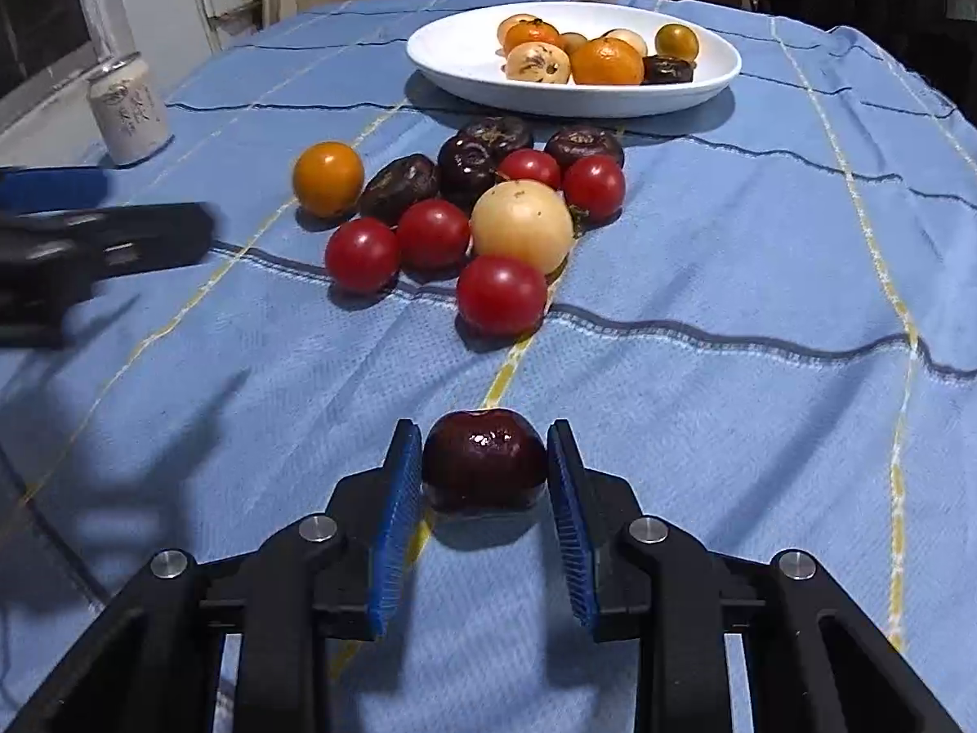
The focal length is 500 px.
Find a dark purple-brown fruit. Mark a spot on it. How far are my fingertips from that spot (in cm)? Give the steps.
Where the fingertips would meet: pixel (489, 446), depth ≈ 12.9 cm
Dark purple-brown fruit: pixel (484, 460), depth ≈ 11.3 cm
Forward = object depth − fingertip depth = 11.3 − 12.9 = -1.6 cm
Right of the fingertips ≈ -0.1 cm
Down from the fingertips ≈ -0.1 cm
Straight-line distance = √(forward² + right² + down²) = √((-1.6)² + (-0.1)² + (-0.1)²) = 1.6 cm
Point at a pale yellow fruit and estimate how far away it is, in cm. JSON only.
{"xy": [533, 62], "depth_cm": 28.0}
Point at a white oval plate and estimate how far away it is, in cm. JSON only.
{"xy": [457, 51], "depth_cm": 37.9}
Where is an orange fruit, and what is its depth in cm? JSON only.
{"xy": [606, 62], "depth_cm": 27.8}
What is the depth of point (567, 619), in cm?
10.9
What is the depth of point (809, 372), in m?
0.154
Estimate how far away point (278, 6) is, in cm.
133.5
